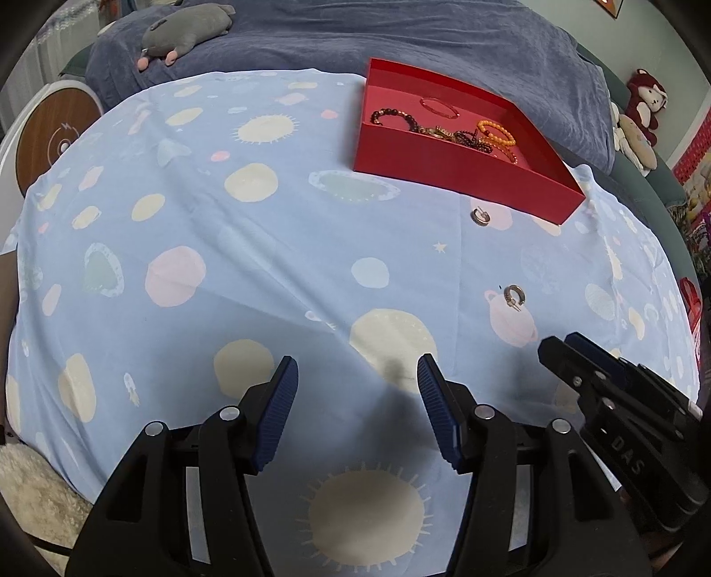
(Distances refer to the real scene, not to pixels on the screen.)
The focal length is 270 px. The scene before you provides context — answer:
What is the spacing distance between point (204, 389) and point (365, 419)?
0.283 feet

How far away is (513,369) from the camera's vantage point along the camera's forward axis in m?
0.153

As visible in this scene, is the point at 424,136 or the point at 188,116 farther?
the point at 188,116

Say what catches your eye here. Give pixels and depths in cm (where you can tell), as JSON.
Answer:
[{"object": "cloth", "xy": [221, 248], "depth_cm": 16.3}, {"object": "grey plush toy", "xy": [182, 33]}, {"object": "round wooden stand", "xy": [53, 137]}, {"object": "red box", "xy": [462, 179], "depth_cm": 21.3}]

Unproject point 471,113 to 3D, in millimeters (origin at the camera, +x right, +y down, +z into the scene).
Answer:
(183, -279, 342)

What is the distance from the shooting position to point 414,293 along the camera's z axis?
6.67 inches

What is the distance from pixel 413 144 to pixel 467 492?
0.239 metres

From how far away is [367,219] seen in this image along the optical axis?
194mm

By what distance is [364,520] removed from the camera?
0.101m

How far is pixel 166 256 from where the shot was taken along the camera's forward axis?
6.08 inches

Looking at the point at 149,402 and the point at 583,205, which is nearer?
the point at 149,402

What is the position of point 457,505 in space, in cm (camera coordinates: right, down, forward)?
(5.6, 12.0, 10.8)

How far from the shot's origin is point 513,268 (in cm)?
19.5

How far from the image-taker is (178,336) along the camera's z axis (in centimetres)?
13.2

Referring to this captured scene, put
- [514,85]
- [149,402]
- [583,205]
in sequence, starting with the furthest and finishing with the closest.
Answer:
1. [514,85]
2. [583,205]
3. [149,402]

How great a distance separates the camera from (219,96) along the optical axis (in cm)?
27.9

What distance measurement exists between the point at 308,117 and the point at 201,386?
0.280 meters

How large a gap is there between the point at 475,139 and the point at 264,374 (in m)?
0.330
